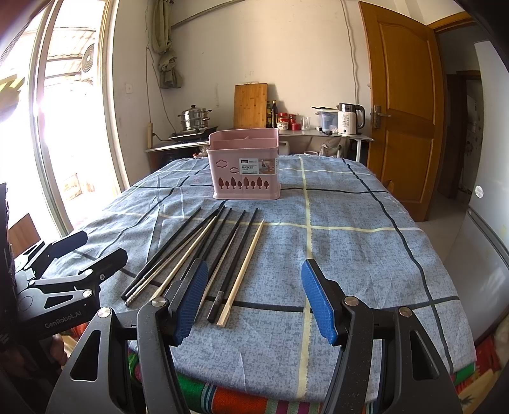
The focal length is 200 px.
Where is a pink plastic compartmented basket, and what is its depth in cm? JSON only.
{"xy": [242, 157], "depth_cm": 37.7}
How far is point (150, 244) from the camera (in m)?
0.289
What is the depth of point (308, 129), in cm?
155.7
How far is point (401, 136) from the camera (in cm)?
113.4
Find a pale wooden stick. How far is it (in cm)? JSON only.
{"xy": [225, 314], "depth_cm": 18.0}
